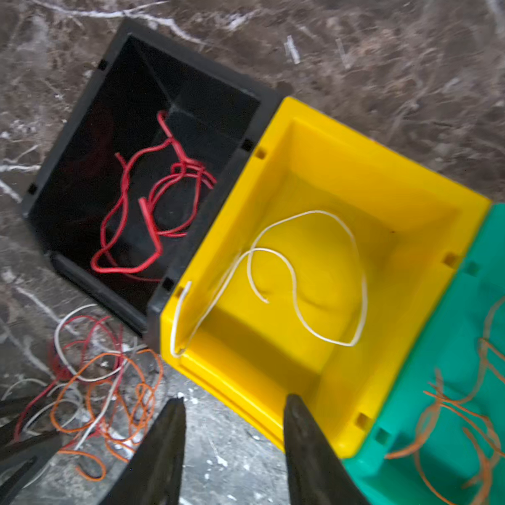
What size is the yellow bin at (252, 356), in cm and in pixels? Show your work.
True span: about 17.8 cm
Opposite edges: (241, 415), (386, 148)
Apparent span = sqrt((386 - 241)^2 + (415 - 148)^2) = 304 px
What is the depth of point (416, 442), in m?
0.200
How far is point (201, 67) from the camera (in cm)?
17.5
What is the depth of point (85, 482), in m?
0.245
